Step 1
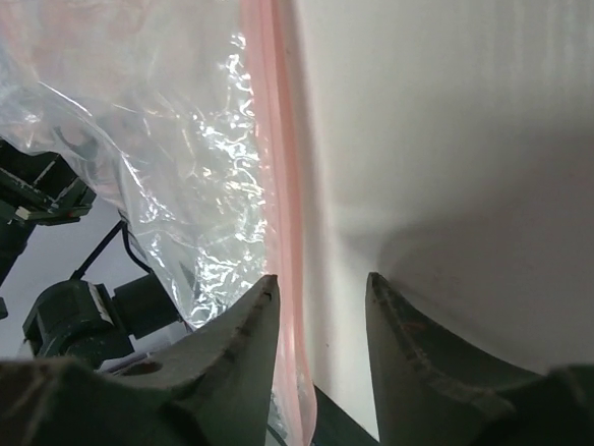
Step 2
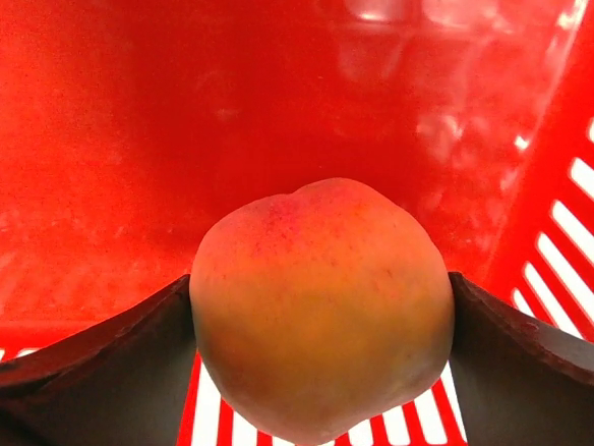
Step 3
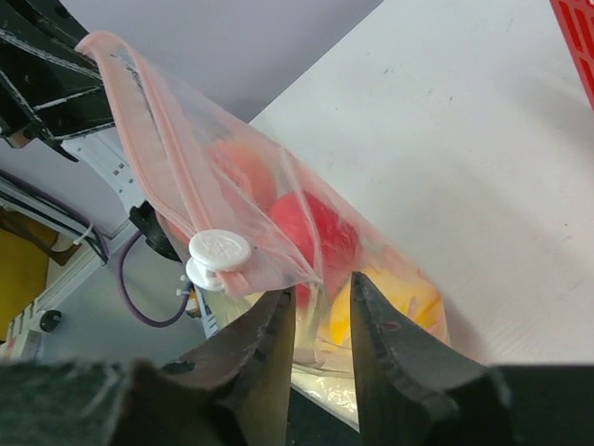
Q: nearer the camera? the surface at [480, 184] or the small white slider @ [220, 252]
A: the small white slider @ [220, 252]
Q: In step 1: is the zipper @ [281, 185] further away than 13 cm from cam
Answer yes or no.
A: yes
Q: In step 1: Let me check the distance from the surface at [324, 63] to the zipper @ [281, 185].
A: 5.6 cm
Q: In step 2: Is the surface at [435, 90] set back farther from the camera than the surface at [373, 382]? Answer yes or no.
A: yes
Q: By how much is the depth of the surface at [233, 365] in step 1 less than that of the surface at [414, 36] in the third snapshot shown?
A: 53.2 cm
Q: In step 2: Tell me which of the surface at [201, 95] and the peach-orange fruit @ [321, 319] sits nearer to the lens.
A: the peach-orange fruit @ [321, 319]
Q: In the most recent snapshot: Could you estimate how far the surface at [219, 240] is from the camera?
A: 13.3 cm
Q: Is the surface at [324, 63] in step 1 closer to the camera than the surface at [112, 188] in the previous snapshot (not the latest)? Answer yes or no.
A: yes
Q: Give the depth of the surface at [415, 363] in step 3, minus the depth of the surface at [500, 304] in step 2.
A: -3.3 cm
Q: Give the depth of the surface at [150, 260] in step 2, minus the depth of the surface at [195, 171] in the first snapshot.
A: -3.5 cm
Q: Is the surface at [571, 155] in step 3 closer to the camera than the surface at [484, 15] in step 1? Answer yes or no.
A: no
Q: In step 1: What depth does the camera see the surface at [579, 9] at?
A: 7.0 cm
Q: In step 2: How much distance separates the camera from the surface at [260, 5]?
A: 12.2 cm
